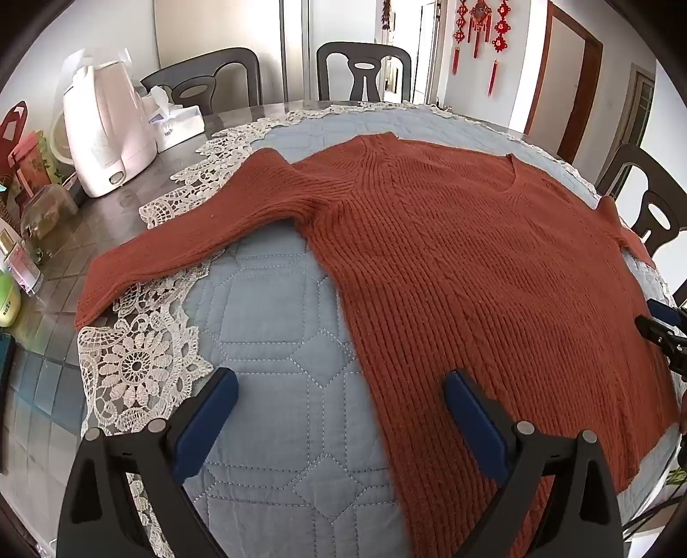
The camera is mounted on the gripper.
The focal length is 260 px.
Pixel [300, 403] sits 108 millimetres from the camera.
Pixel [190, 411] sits 73 millimetres from the camera.
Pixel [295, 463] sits 92 millimetres from the camera.
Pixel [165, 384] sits 108 millimetres from the camera.
